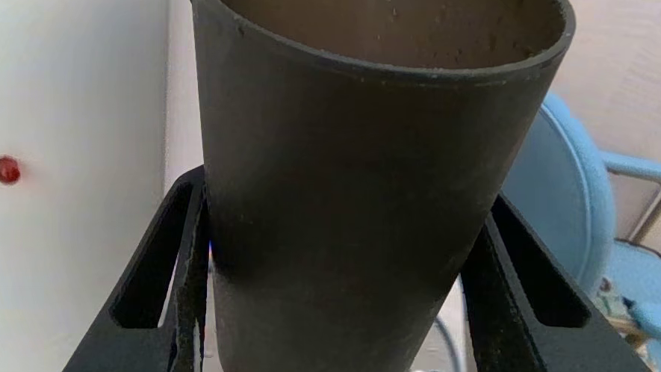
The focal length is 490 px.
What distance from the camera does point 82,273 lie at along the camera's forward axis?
0.443 ft

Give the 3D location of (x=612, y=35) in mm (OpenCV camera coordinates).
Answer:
(608, -327, 1135)

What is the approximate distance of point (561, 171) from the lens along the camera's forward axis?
665 millimetres

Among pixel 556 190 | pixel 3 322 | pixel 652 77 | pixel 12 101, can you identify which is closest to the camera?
pixel 12 101

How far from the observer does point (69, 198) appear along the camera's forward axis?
0.123m

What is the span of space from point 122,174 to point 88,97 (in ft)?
0.079

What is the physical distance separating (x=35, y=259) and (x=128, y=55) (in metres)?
0.061

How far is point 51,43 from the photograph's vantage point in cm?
10.4

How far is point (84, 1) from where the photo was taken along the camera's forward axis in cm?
10.5

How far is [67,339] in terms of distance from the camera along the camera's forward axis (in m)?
0.143

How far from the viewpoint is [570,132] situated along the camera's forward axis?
66.1 cm

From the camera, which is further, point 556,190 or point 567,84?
point 567,84

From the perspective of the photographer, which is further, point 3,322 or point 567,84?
point 567,84

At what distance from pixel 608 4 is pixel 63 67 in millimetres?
1245

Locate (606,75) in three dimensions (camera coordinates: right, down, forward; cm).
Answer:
(61.8, -24.8, 117.5)

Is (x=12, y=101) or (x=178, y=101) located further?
(x=178, y=101)

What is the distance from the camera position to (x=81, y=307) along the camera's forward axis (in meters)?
0.140

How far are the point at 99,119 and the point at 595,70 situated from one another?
4.136ft

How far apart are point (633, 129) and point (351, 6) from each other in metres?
1.308

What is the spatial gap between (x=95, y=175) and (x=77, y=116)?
0.057 feet

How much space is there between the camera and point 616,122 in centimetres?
122.3

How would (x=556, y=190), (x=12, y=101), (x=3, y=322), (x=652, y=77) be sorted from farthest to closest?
(x=652, y=77), (x=556, y=190), (x=3, y=322), (x=12, y=101)

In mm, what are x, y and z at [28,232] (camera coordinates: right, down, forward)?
(-80, 12, 121)
